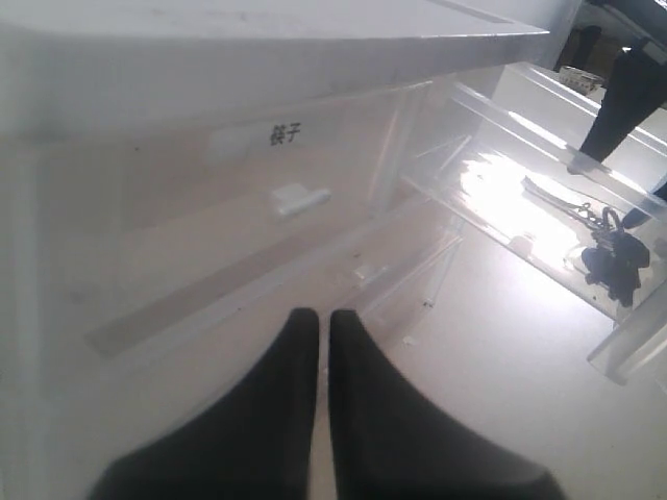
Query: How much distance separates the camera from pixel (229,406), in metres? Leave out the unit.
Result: 0.075
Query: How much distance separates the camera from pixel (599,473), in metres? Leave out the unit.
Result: 0.313
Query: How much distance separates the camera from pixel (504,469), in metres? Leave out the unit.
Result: 0.053
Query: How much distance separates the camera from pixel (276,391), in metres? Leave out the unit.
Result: 0.079
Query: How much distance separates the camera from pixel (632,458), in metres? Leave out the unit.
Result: 0.328
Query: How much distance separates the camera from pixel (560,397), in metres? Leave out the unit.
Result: 0.362
